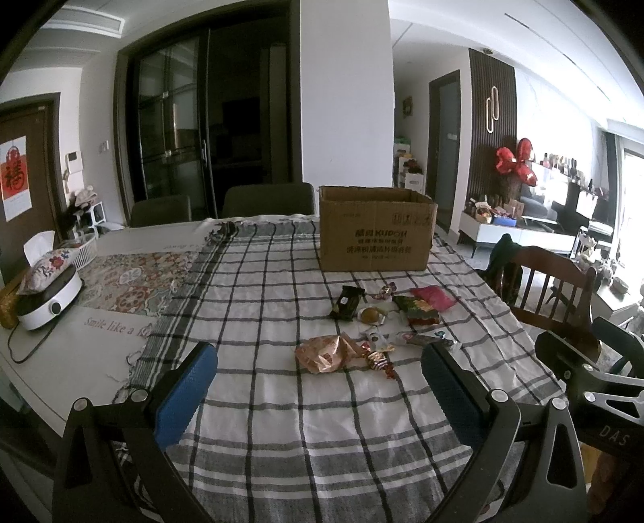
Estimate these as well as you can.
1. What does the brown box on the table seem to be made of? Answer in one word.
Cardboard
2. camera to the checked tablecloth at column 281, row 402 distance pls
25.2 centimetres
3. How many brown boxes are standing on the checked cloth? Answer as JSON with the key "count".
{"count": 1}
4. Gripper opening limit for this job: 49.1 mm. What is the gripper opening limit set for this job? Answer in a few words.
49.1 mm
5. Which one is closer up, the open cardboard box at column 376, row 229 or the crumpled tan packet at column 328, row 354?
the crumpled tan packet
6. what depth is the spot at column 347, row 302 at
40.5 centimetres
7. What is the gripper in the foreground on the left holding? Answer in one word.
Nothing
